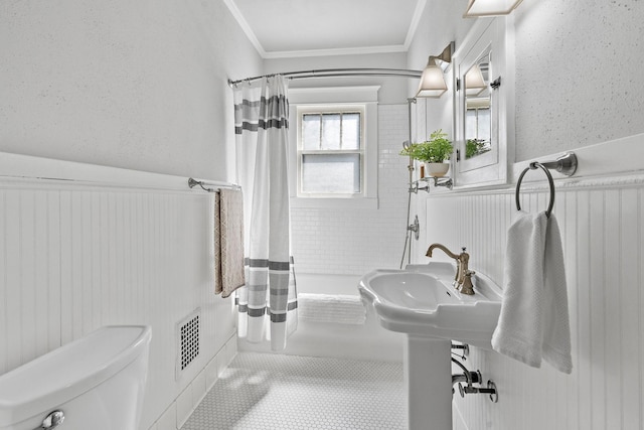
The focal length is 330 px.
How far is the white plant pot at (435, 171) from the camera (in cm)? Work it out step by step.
Opposite edges: (425, 169), (449, 169)
Actual span ≈ 13.2 cm
Apparent span = 449 − 425 = 24 px
Distance from the camera = focal length × actual span / apparent span = 330 × 13.2 / 24 = 181.5 cm
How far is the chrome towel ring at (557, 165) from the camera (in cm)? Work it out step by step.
Opposite edges: (517, 210), (576, 154)
Actual span ≈ 20.5 cm
Apparent span = √((576 − 517)² + (210 − 154)²) = 81 px
Distance from the camera = focal length × actual span / apparent span = 330 × 20.5 / 81 = 83.5 cm
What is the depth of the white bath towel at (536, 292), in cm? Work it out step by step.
Opposite edges: (522, 212), (532, 367)
Actual span ≈ 35.7 cm
Apparent span = √((532 − 522)² + (367 − 212)²) = 155 px
Distance from the camera = focal length × actual span / apparent span = 330 × 35.7 / 155 = 76.0 cm
